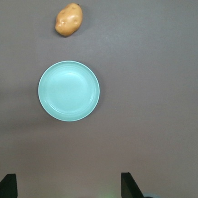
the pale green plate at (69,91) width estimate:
7.8 inches
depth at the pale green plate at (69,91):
22.9 inches
